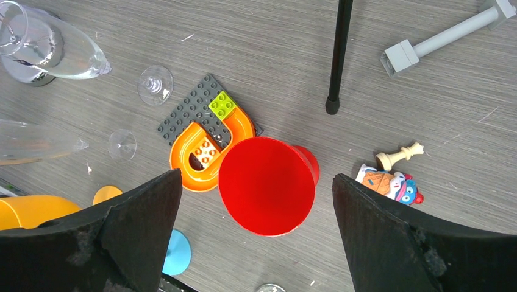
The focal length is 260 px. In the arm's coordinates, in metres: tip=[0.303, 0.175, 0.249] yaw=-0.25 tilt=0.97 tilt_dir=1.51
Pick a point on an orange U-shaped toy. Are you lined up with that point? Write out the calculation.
Orange U-shaped toy: at (194, 142)
Spot straight below the gripper: (281, 172)
Error right in the image: about -0.154 m
Error up in the image: about 0.038 m
Image right, in the arm's axes = (cos(yaw), sin(yaw)) = (cos(-0.25), sin(-0.25)) = (0.969, -0.247)
Image up, in the arm's axes = (-sin(yaw), cos(yaw)) = (0.247, 0.969)
Move = error right * image right + error up * image up = -0.154 * (0.969, -0.247) + 0.038 * (0.247, 0.969) = (-0.140, 0.075) m
New position = tip + move = (0.303, 0.175) + (-0.140, 0.075) = (0.163, 0.250) m
Length of the move = sqrt((-0.140)^2 + 0.075^2) = 0.159 m
Lined up (within 0.02 m)? 0.159 >= 0.02, so no
